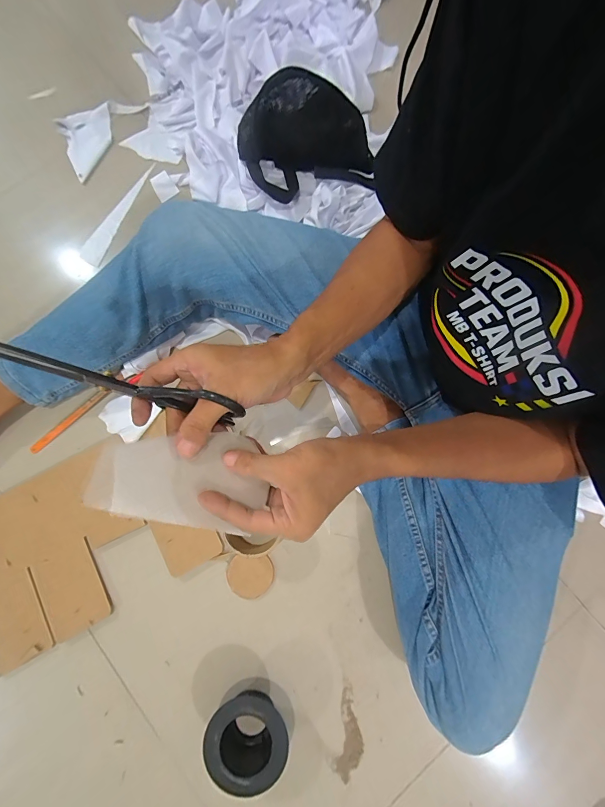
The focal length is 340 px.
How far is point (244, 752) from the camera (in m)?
0.424
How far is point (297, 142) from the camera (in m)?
0.522
